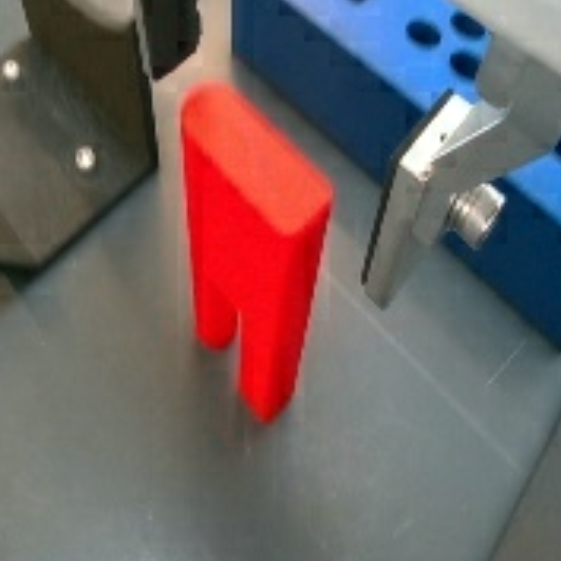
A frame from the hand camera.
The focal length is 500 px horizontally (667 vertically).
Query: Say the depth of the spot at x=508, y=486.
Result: 21.5 cm.
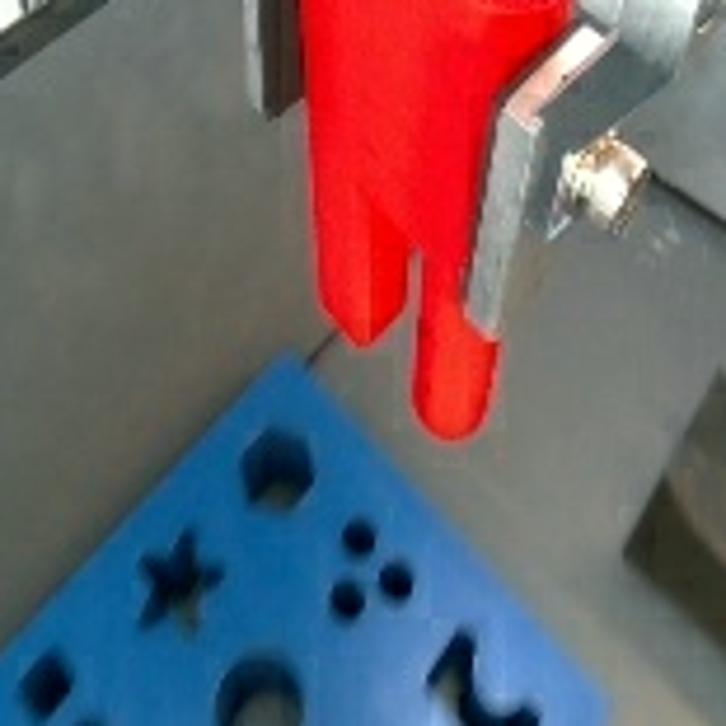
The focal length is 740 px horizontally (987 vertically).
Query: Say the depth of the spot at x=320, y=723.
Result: 35.0 cm.
